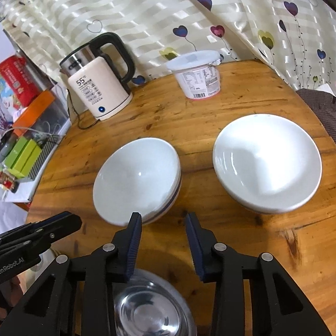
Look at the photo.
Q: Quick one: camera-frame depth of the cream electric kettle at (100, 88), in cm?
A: Close to 37.1 cm.
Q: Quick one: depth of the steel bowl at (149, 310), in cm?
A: Close to 12.4 cm.
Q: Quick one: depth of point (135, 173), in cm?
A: Close to 20.3 cm.
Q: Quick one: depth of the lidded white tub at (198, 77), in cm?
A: Close to 26.9 cm.
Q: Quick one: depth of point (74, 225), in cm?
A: Close to 13.7 cm.
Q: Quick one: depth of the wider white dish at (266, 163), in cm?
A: Close to 15.7 cm.
